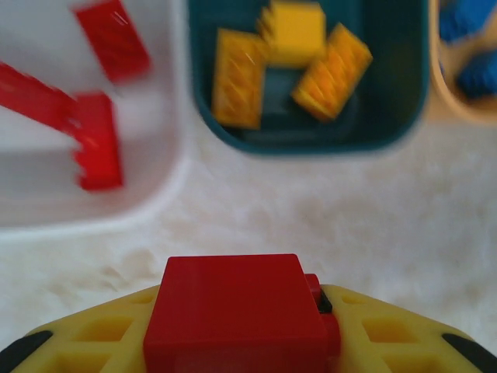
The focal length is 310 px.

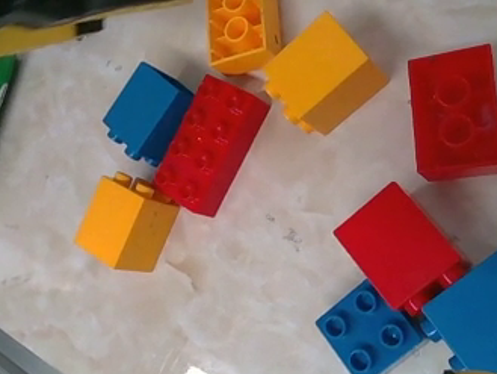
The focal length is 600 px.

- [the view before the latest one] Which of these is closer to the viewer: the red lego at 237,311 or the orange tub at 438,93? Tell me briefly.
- The red lego, I think.
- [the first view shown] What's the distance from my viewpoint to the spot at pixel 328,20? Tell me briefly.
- 10.1 in or so.
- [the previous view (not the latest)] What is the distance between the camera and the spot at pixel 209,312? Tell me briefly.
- Maybe 2.7 in.
